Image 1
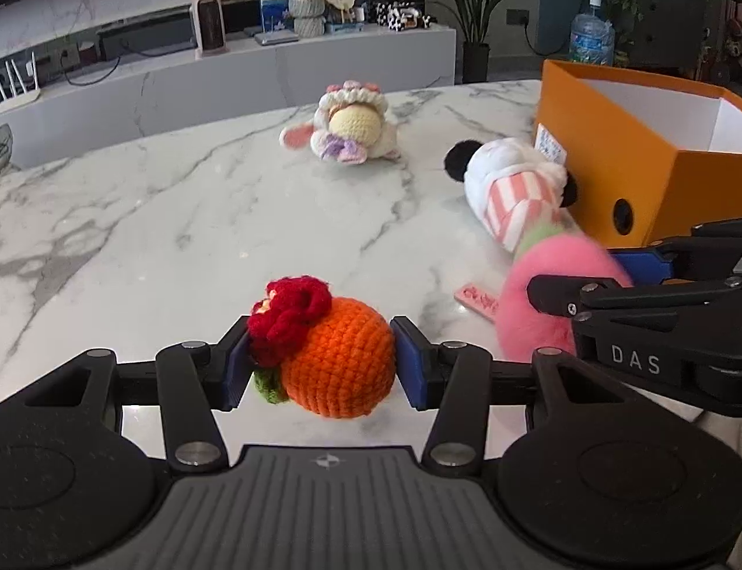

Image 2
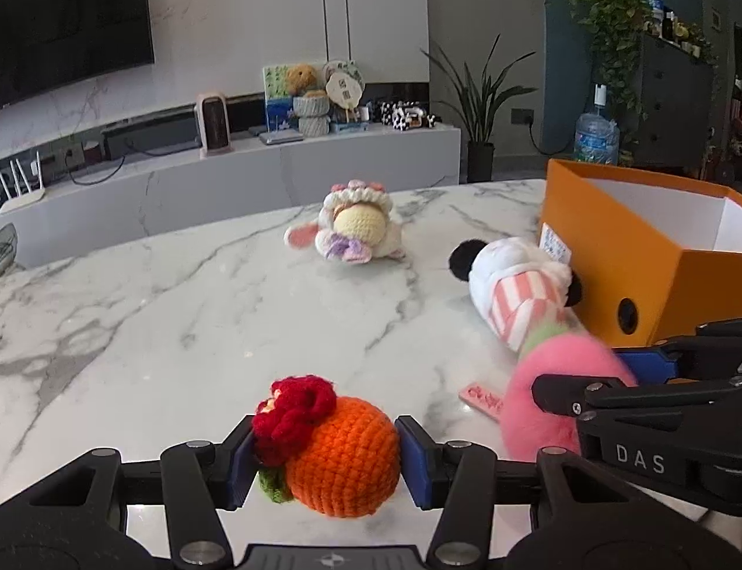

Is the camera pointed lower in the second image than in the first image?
No

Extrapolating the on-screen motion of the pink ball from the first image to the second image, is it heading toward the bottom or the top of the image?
The bottom

